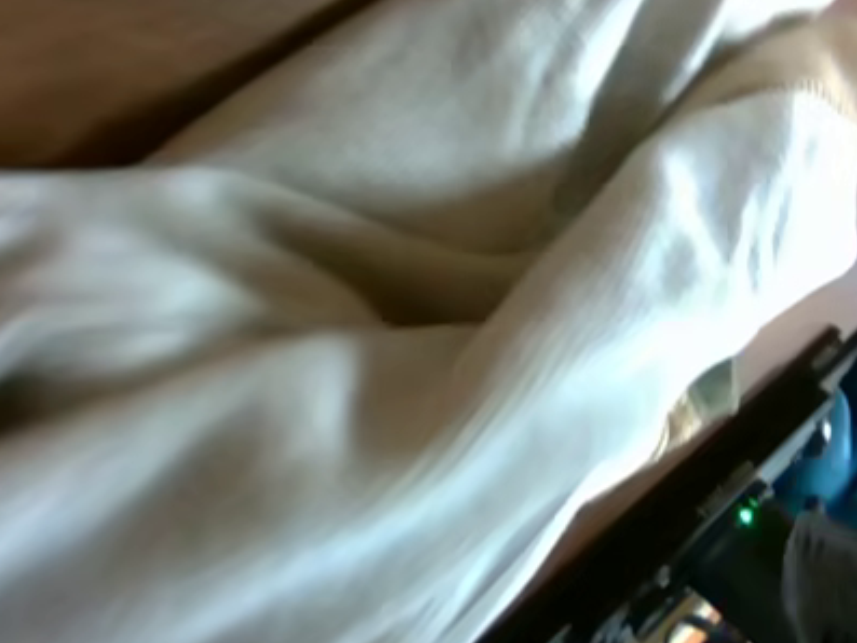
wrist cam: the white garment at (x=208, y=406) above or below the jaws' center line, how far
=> Offset is 34 mm up.
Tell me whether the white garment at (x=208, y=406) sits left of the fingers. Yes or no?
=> Yes.
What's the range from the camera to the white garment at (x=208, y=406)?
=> 66 mm or so.
